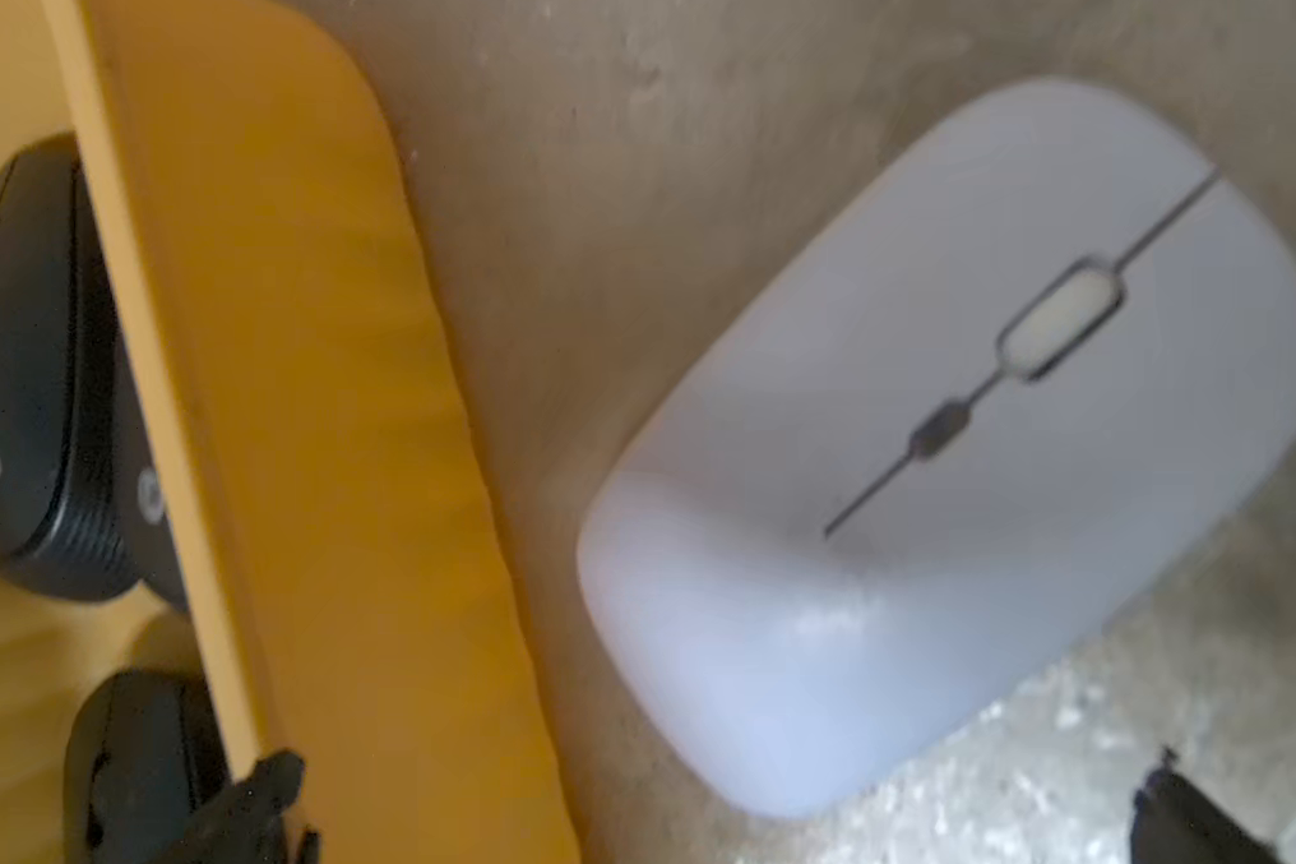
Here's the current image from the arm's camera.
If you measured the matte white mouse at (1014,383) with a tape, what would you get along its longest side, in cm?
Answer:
11 cm
